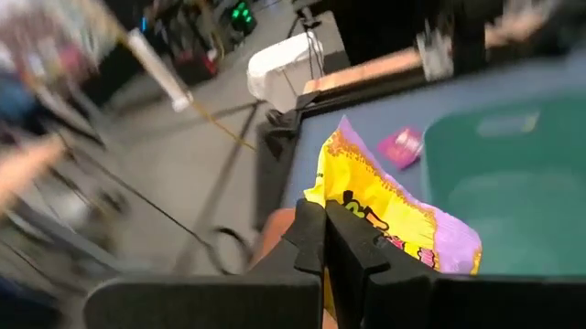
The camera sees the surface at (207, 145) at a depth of 2.80 m.
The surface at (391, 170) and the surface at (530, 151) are 0.19 m apart.
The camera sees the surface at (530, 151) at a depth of 0.36 m.
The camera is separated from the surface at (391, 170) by 0.49 m.
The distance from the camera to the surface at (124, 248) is 2.19 m.
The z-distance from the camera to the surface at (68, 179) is 2.91 m.
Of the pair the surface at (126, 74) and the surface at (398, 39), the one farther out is the surface at (126, 74).
